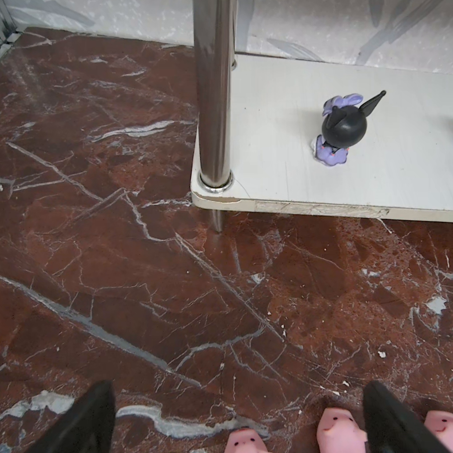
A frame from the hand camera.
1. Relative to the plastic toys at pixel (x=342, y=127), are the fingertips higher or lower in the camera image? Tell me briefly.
The fingertips are lower in the camera image.
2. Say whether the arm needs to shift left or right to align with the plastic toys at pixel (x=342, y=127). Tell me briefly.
Right, as far as I can tell.
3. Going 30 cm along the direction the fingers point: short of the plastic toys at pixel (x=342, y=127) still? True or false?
False
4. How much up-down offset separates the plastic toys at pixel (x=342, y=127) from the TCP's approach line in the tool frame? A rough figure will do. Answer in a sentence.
That's 5 cm up, gripper frame.
